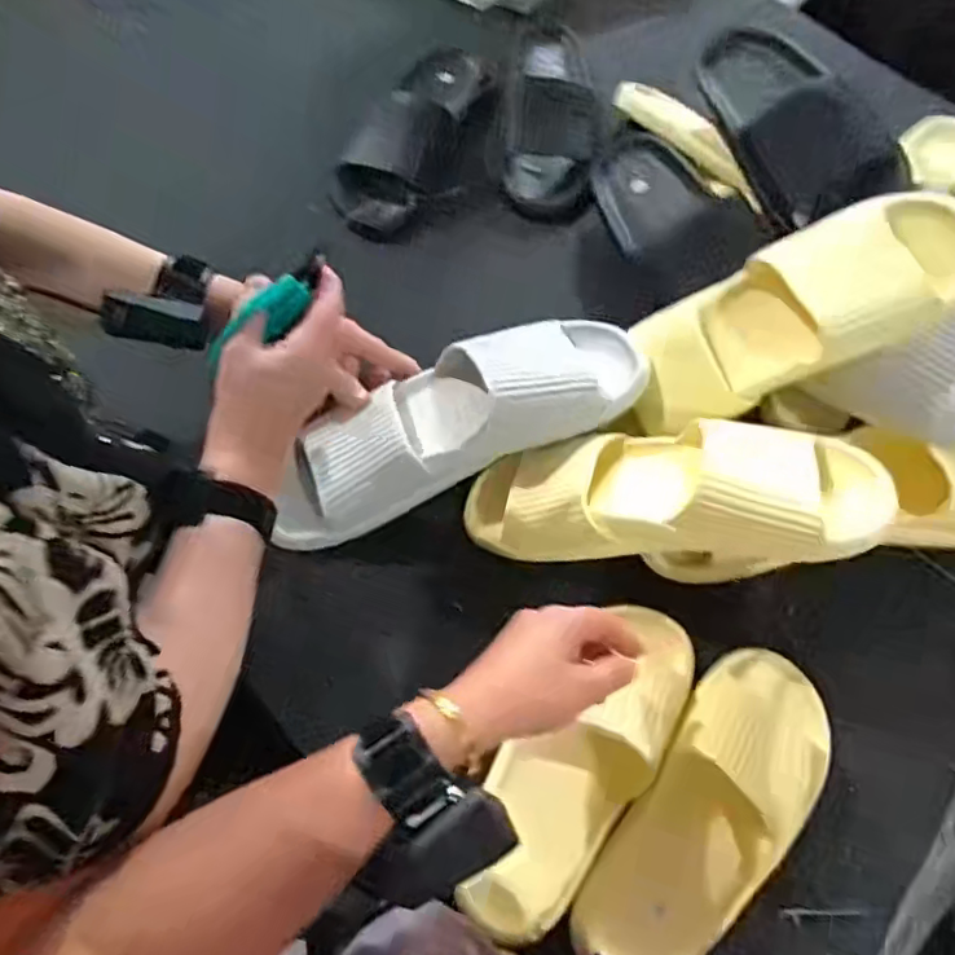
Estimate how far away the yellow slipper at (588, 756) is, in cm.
52.5
